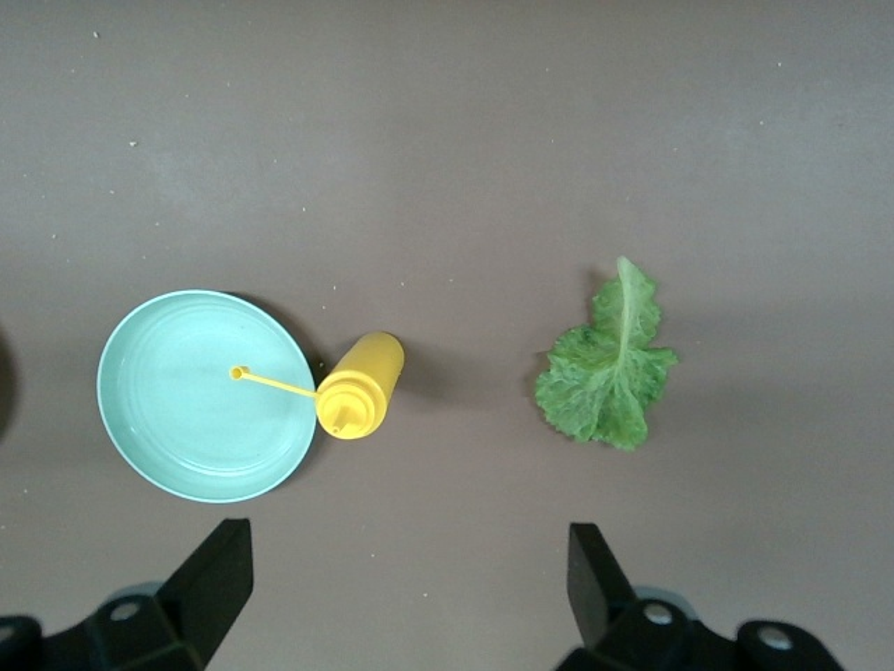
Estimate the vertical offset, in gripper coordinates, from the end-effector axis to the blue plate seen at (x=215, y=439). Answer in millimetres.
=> Down 75 millimetres.
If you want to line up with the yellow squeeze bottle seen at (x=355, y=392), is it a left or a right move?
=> Left.
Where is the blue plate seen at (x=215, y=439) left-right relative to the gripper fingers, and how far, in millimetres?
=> Left 207 millimetres.
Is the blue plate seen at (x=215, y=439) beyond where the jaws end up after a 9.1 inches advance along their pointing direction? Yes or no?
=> Yes.
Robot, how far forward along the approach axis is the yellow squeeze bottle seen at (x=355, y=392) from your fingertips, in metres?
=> 0.185 metres.
